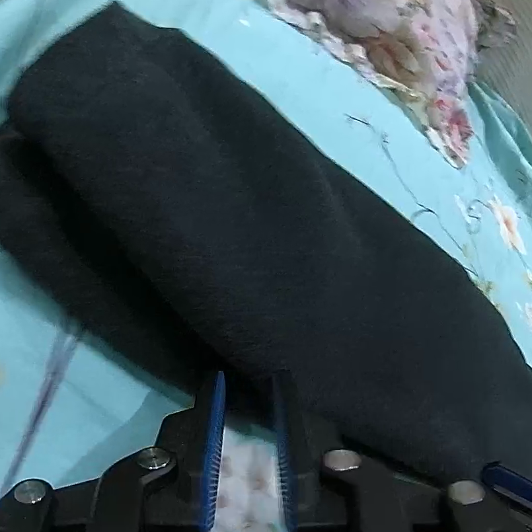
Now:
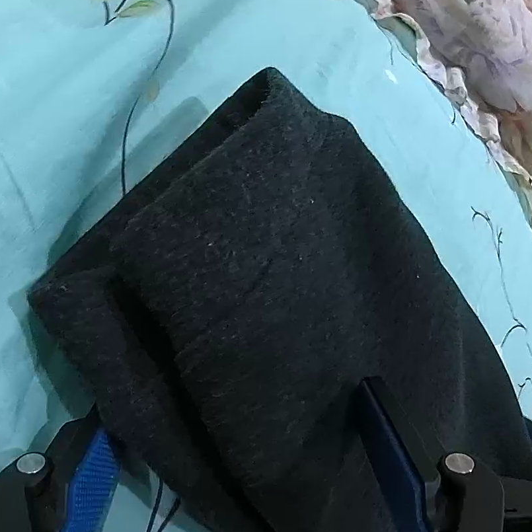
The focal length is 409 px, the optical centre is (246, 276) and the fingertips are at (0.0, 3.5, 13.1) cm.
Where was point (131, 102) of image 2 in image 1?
[17, 42]
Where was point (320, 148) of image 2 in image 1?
[152, 40]
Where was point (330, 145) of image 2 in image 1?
[162, 40]
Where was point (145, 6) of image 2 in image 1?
out of view
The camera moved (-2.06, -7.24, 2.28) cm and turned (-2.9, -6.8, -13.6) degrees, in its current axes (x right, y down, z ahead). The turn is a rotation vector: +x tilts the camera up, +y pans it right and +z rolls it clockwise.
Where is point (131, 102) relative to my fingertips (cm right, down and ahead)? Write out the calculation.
Match in image 1: (17, 42)
Lens distortion: too large to triangulate
Depth ≈ 11.8 cm
Right of the camera ≈ -3.7 cm
Down from the camera ≈ -5.5 cm
Offset = (right, down, depth) − fingertips = (-3.7, -5.5, 11.8) − (0.0, 3.5, 13.1) = (-3.7, -9.0, -1.3) cm
Between the fingers? no
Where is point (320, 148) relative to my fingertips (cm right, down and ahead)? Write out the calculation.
Match in image 1: (152, 40)
Lens distortion: too large to triangulate
Depth ≈ 12.6 cm
Right of the camera ≈ 2.4 cm
Down from the camera ≈ -4.1 cm
Offset = (right, down, depth) − fingertips = (2.4, -4.1, 12.6) − (0.0, 3.5, 13.1) = (2.4, -7.6, -0.5) cm
Between the fingers? no
